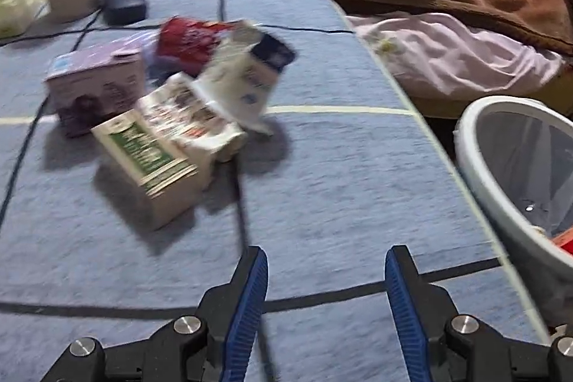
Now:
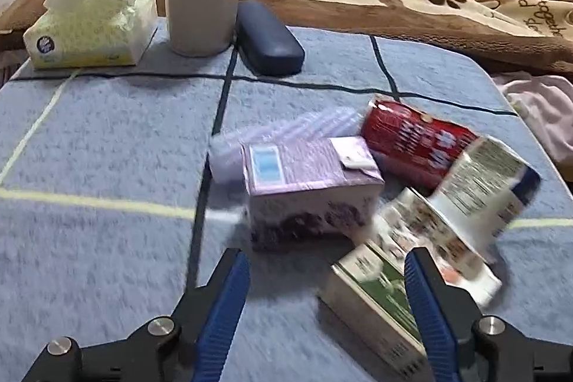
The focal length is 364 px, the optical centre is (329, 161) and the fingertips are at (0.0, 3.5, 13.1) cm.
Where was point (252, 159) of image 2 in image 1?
[54, 62]
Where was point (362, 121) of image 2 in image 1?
[158, 35]
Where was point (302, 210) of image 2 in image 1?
[83, 93]
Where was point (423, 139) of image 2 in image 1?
[203, 38]
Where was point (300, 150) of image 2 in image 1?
[88, 52]
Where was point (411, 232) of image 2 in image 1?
[173, 106]
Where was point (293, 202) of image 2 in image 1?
[75, 86]
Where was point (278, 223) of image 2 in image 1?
[69, 106]
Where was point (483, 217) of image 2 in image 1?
[226, 81]
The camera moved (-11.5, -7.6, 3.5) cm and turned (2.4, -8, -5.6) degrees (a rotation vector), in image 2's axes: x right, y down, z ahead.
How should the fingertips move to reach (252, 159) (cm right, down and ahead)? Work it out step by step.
Same point in image 1: (54, 62)
Lens distortion: too large to triangulate
Estimated depth ≈ 18.5 cm
Right of the camera = (x - centre x) × depth / focal length = (252 - 329) × 18.5 / 364 = -3.9 cm
Down from the camera = (y - centre y) × depth / focal length = (159 - 161) × 18.5 / 364 = -0.1 cm
Offset = (right, down, depth) - fingertips = (-3.9, -0.1, 18.5) - (0.0, 3.5, 13.1) = (-3.9, -3.6, 5.4) cm
Would closing now pinch that exact spot? no
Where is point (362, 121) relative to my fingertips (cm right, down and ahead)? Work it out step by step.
Same point in image 1: (158, 35)
Lens distortion: too large to triangulate
Estimated depth ≈ 24.8 cm
Right of the camera = (x - centre x) × depth / focal length = (362 - 329) × 24.8 / 364 = 2.2 cm
Down from the camera = (y - centre y) × depth / focal length = (121 - 161) × 24.8 / 364 = -2.7 cm
Offset = (right, down, depth) - fingertips = (2.2, -2.7, 24.8) - (0.0, 3.5, 13.1) = (2.2, -6.2, 11.7) cm
Would closing now pinch that exact spot? no
